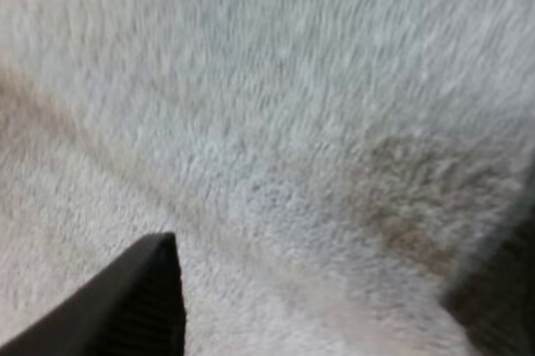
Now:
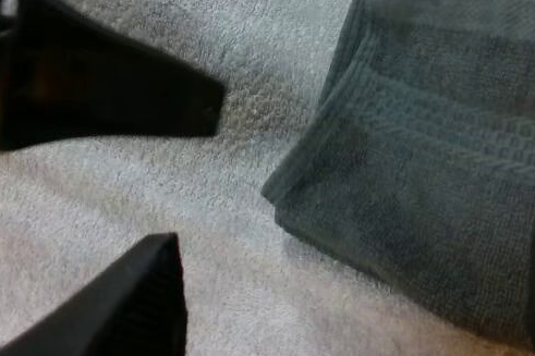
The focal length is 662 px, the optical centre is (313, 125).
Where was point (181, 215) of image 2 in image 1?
[290, 248]
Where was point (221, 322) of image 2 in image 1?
out of view
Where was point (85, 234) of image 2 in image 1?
hidden
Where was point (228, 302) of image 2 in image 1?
out of view
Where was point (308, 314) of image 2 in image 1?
out of view
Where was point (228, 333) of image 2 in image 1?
out of view
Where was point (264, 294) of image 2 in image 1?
out of view
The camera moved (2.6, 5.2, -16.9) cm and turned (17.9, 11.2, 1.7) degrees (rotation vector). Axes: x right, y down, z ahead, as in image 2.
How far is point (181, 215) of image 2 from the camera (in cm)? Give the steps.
In image 1: (290, 248)
Lens distortion: small
With the camera's turn undone = (290, 248) rotated by (-17.9, -11.2, -1.7) degrees = (154, 494)
Disparity in y = 494 - 215 = 279 px
Pixels from centre = 494 - 125 = 369 px
Depth = (focal length * move down - pixels from centre * move ahead) / disparity = (662 * 5.2 - 369 * (-16.9)) / 279 = (3442.4 - (-6236.1)) / 279 = 9678.5 / 279 = 34.7 cm
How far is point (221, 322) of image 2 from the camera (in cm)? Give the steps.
In image 1: out of view, so can't triangulate
Depth by eye ≈ 32.8 cm
